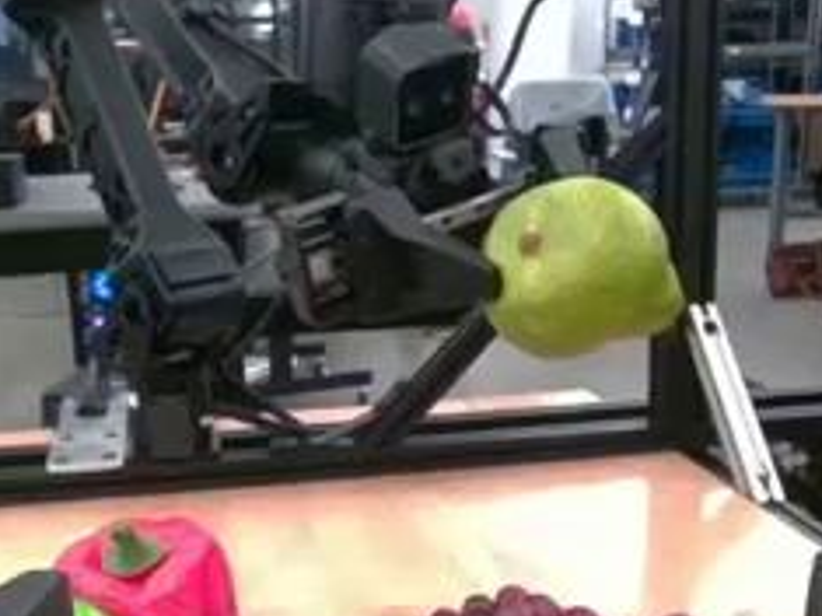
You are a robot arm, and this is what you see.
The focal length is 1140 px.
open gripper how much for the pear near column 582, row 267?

2.7 inches

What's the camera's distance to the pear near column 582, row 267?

17.8 inches

